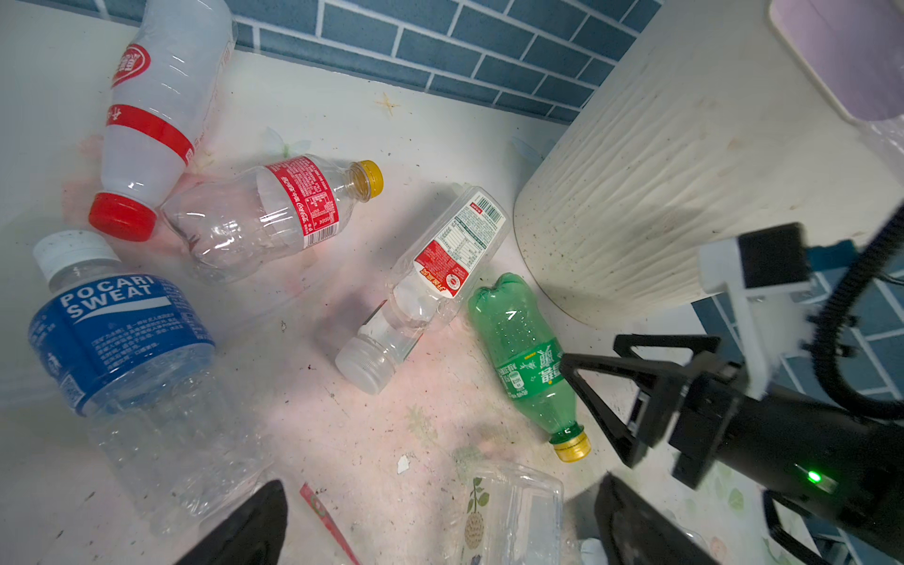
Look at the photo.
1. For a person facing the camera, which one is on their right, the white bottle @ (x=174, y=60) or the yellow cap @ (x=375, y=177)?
the white bottle
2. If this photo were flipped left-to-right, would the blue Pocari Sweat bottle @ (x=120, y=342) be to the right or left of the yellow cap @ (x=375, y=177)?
right
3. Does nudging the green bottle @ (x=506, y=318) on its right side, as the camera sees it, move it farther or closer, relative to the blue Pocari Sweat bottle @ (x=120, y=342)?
closer
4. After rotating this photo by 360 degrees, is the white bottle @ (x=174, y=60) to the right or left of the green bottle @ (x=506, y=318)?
left
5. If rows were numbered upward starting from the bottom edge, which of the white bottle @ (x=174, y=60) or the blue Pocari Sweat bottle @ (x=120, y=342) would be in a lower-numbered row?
the blue Pocari Sweat bottle
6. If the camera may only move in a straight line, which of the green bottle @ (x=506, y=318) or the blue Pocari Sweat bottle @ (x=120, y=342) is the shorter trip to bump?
the blue Pocari Sweat bottle
